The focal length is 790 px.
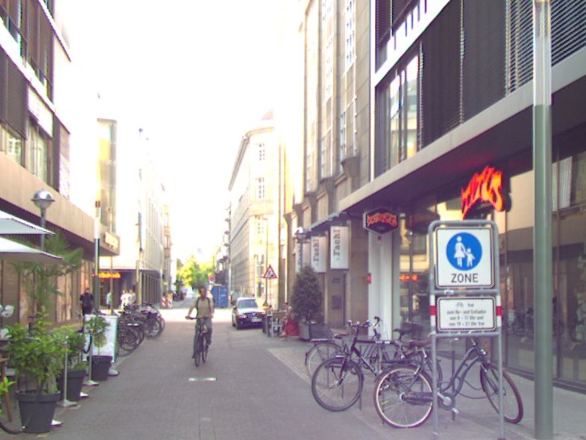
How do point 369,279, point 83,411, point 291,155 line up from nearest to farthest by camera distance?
point 83,411 < point 369,279 < point 291,155

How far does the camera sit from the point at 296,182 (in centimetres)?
4537

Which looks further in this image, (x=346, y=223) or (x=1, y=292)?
(x=346, y=223)

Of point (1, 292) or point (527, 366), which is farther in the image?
point (1, 292)

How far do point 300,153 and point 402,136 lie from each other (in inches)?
895

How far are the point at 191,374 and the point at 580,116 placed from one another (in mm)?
9391

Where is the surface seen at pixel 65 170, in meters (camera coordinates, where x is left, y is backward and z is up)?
(9.78, -34.35, 2.03)

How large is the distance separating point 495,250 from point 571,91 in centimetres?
294

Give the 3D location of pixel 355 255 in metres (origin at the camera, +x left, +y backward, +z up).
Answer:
(-2.13, -26.66, -1.17)

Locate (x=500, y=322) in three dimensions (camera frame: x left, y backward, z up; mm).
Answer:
(-2074, -7749, -996)

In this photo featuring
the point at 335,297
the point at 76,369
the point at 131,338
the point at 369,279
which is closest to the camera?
the point at 76,369

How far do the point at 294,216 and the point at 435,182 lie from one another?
24233 mm

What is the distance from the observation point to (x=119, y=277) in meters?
70.5

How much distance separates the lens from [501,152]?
45.2ft

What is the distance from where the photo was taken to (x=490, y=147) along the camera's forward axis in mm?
13327

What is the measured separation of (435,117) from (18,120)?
13457 mm

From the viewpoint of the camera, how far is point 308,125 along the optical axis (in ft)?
134

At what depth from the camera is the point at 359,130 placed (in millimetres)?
27050

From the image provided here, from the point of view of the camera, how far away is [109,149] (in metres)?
70.3

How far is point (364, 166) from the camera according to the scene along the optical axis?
86.2 feet

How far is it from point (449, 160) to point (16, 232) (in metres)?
7.86

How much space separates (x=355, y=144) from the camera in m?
29.0

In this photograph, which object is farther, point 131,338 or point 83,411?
point 131,338
